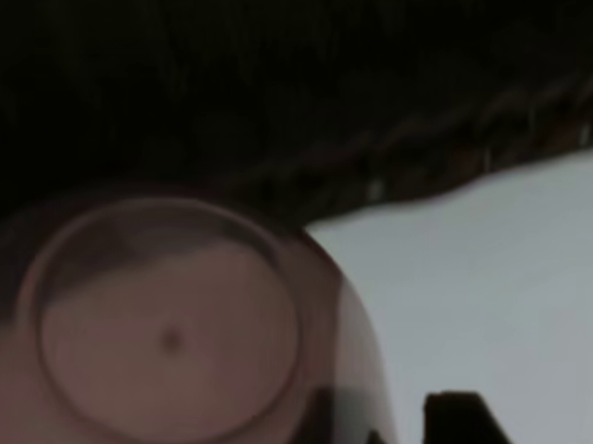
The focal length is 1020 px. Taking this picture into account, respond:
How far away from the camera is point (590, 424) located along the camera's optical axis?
11.67 inches

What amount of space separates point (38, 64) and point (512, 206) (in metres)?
0.141

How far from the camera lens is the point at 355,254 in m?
0.299

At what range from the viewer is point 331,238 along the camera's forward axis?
299 millimetres

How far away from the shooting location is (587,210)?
0.287m

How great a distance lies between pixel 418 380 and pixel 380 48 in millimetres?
98

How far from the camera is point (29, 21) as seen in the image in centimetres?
29.7

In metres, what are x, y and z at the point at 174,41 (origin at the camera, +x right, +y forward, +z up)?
(-0.034, 0.292, 0.051)

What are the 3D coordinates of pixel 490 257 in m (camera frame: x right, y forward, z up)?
(0.056, 0.293, -0.010)

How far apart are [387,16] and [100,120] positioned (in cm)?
8.7

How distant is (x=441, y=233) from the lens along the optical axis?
0.966ft

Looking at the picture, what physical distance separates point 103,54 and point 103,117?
18mm

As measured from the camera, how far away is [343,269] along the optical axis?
0.300 m

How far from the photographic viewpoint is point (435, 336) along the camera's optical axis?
0.299 meters

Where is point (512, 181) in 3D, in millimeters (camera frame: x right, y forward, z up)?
(62, 289, 12)

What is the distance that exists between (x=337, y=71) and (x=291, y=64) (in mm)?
13

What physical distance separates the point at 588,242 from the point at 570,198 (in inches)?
0.54

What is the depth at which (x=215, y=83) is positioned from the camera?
291 millimetres
